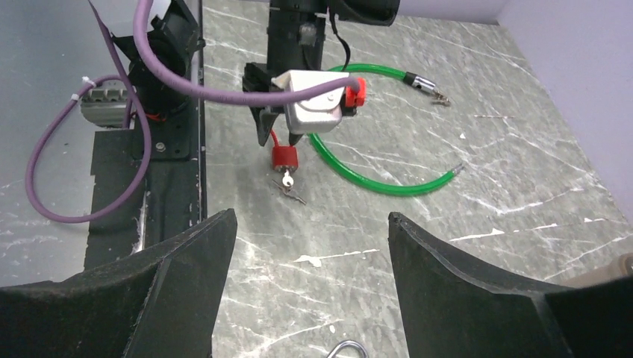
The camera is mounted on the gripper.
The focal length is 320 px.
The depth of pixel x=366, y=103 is 55.9 centimetres.
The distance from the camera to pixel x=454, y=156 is 54.9 centimetres.
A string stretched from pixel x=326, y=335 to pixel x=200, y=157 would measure 27.9 centimetres.
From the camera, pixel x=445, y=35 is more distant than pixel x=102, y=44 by 22.9 centimetres.
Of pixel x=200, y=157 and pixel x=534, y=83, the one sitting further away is pixel x=534, y=83.
